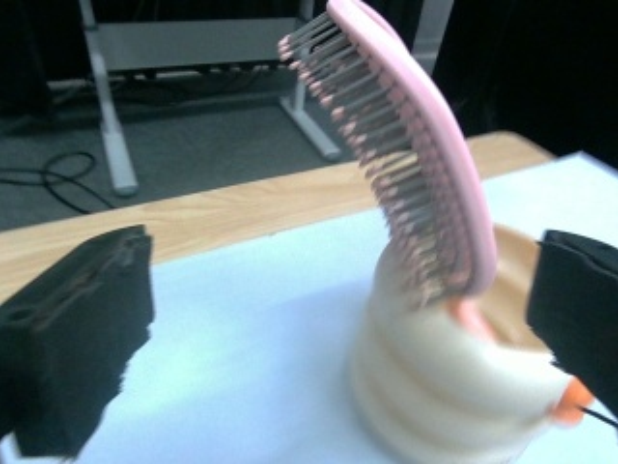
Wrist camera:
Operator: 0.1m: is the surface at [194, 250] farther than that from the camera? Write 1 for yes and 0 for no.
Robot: 1
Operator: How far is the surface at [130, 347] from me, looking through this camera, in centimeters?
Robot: 7.9cm or so.
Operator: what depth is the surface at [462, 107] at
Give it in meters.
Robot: Depth: 1.273m.
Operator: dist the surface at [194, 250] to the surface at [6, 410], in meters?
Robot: Roughly 0.277m.
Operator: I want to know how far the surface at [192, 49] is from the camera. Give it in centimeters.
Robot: About 149.4cm from the camera.
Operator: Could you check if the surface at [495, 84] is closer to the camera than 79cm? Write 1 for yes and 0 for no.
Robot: 0
